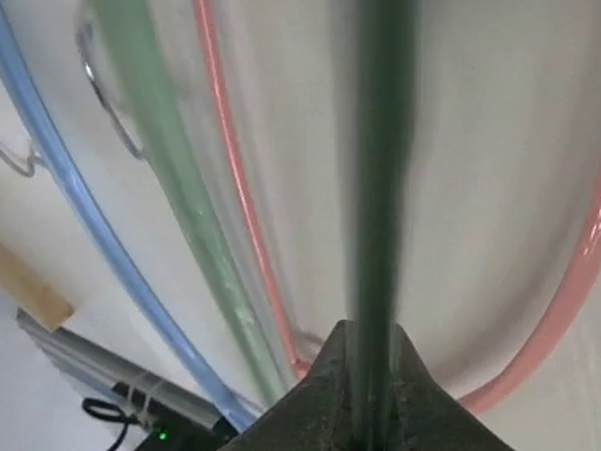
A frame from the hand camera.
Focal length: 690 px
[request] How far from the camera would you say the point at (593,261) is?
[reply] The camera is 150 millimeters from the point at (593,261).
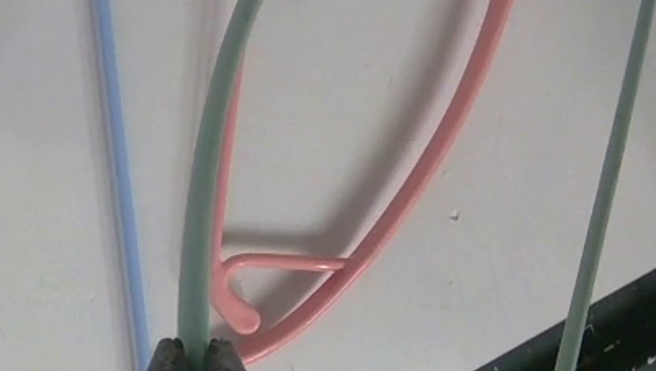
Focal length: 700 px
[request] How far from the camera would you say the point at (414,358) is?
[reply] The camera is 301 millimeters from the point at (414,358).
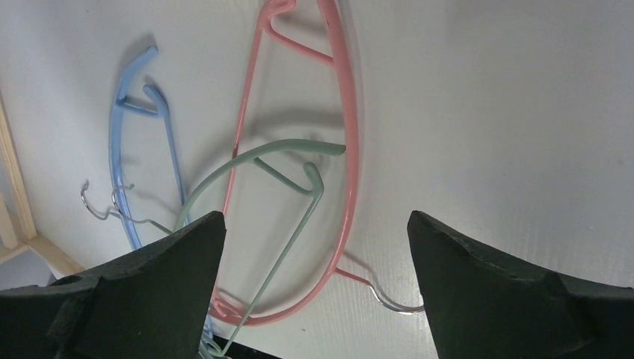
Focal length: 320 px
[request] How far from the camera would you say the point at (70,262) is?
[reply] The camera is 549 millimeters from the point at (70,262).
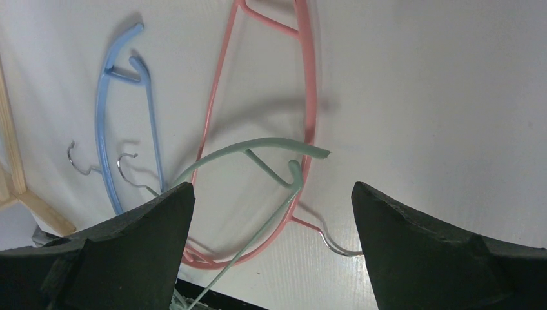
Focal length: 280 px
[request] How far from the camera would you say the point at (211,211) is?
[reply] The camera is 335 millimeters from the point at (211,211).
